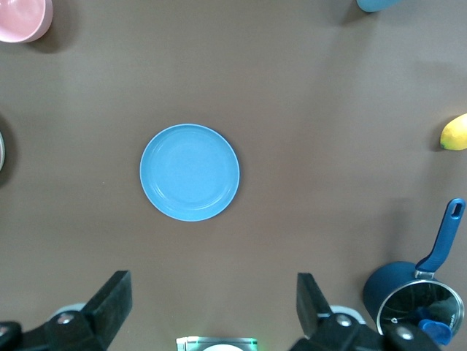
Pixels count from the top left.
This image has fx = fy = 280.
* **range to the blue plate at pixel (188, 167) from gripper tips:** 0.436 meters.
